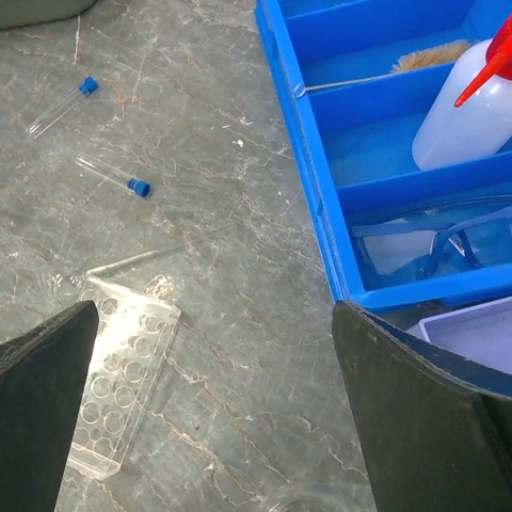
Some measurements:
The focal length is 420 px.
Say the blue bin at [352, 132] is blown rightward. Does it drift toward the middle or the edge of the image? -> the edge
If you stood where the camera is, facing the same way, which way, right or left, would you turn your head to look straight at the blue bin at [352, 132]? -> right
